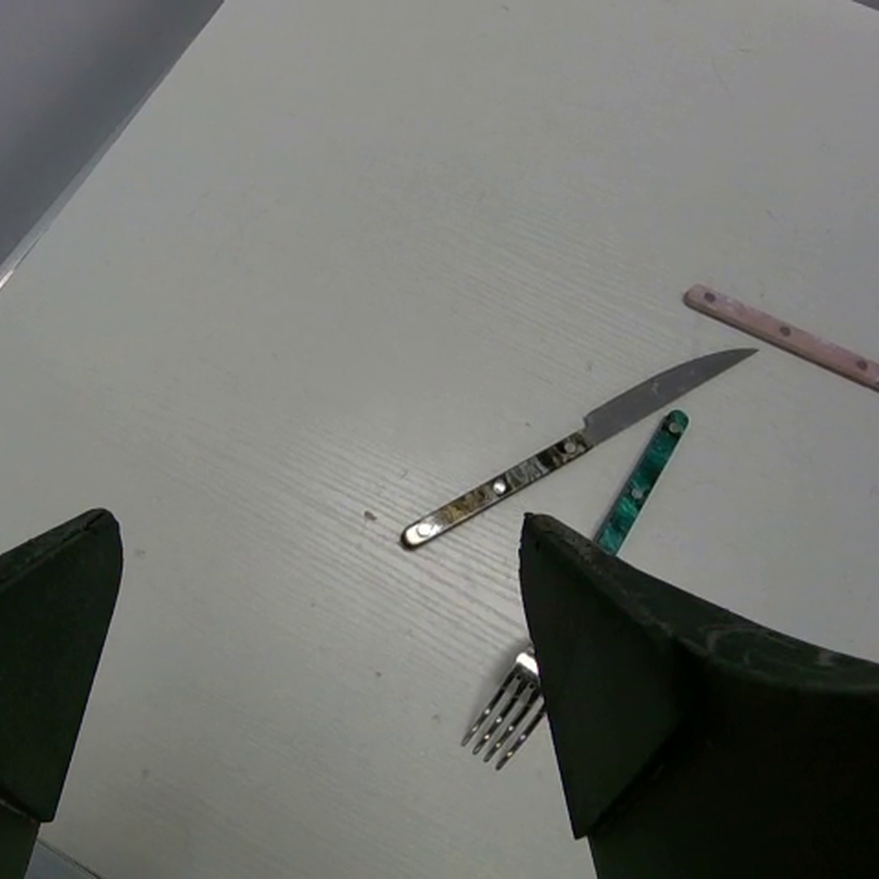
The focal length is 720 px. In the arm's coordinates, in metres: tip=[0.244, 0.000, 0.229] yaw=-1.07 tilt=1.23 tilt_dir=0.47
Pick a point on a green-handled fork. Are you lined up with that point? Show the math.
Green-handled fork: pixel (645, 478)
Spot straight below the gripper: (306, 630)
Gap right in the image ≈ 0.177 m
Gap up in the image ≈ 0.078 m
Image right, in the arm's axes = (cos(yaw), sin(yaw)) = (cos(-1.07), sin(-1.07)) = (0.480, -0.877)
Image up, in the arm's axes = (-sin(yaw), cos(yaw)) = (0.877, 0.480)
Move = gap right * image right + gap up * image up = 0.177 * (0.480, -0.877) + 0.078 * (0.877, 0.480) = (0.153, -0.118) m
New position = tip + move = (0.244, 0.000) + (0.153, -0.118) = (0.397, -0.118) m
Distance to move = sqrt(0.153^2 + (-0.118)^2) = 0.193 m
Lined up (within 0.02 m)? 0.193 >= 0.02, so no
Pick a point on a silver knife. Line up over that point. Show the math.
Silver knife: pixel (577, 449)
Spot straight below the gripper: (306, 630)
Gap right in the image ≈ 0.143 m
Gap up in the image ≈ 0.094 m
Image right, in the arm's axes = (cos(yaw), sin(yaw)) = (cos(-1.07), sin(-1.07)) = (0.480, -0.877)
Image up, in the arm's axes = (-sin(yaw), cos(yaw)) = (0.877, 0.480)
Move = gap right * image right + gap up * image up = 0.143 * (0.480, -0.877) + 0.094 * (0.877, 0.480) = (0.151, -0.080) m
New position = tip + move = (0.244, 0.000) + (0.151, -0.080) = (0.395, -0.080) m
Distance to move = sqrt(0.151^2 + (-0.080)^2) = 0.171 m
Lined up already (within 0.02 m)? 0.171 >= 0.02, so no
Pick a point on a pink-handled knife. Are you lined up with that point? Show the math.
Pink-handled knife: pixel (797, 347)
Spot straight below the gripper: (306, 630)
Gap right in the image ≈ 0.276 m
Gap up in the image ≈ 0.156 m
Image right, in the arm's axes = (cos(yaw), sin(yaw)) = (cos(-1.07), sin(-1.07)) = (0.480, -0.877)
Image up, in the arm's axes = (-sin(yaw), cos(yaw)) = (0.877, 0.480)
Move = gap right * image right + gap up * image up = 0.276 * (0.480, -0.877) + 0.156 * (0.877, 0.480) = (0.269, -0.167) m
New position = tip + move = (0.244, 0.000) + (0.269, -0.167) = (0.513, -0.167) m
Distance to move = sqrt(0.269^2 + (-0.167)^2) = 0.317 m
Lined up (within 0.02 m)? 0.317 >= 0.02, so no
